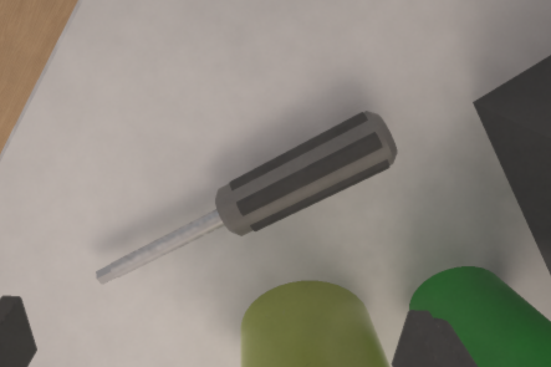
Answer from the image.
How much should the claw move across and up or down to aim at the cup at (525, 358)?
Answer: 4.5 inches right and 1.3 inches down to line up with the cup at (525, 358).
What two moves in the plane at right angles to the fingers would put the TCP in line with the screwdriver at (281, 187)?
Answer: Jog 1.0 inches right and 0.7 inches up.
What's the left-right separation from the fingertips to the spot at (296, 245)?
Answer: Around 1.5 inches right.
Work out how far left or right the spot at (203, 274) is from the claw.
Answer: 0.4 inches left to line up with the spot at (203, 274).
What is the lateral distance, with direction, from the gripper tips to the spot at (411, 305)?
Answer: About 4.1 inches right.
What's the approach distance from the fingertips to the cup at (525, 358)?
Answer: Around 0.9 inches forward.
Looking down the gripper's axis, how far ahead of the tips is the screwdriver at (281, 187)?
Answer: About 2.4 inches along the axis.
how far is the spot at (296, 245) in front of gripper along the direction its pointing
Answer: I'd say 3.4 inches.
